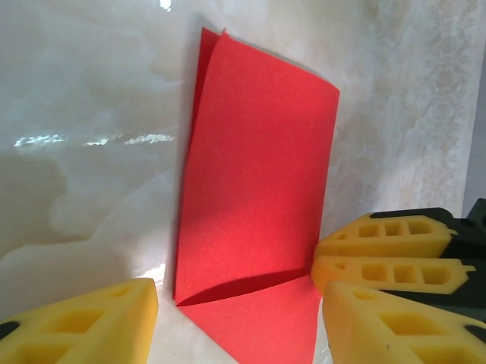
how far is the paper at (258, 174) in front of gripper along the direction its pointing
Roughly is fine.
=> Roughly 0.05 m ahead of the tips.
